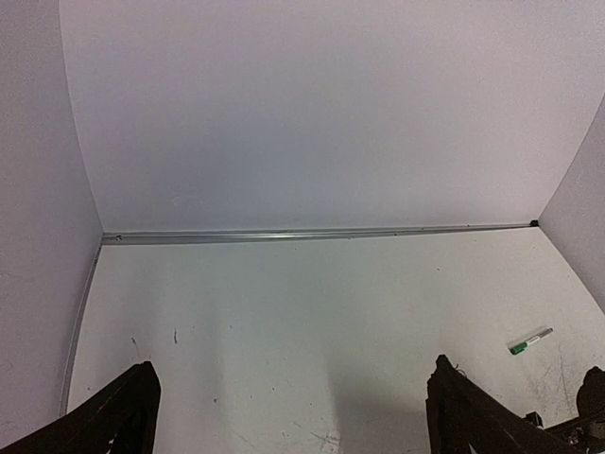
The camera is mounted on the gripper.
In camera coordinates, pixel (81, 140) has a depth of 44.4 cm.
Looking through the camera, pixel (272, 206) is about 60.1 cm away.
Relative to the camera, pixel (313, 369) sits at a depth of 41.4 cm.
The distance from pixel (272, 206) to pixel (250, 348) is 27.0 cm.
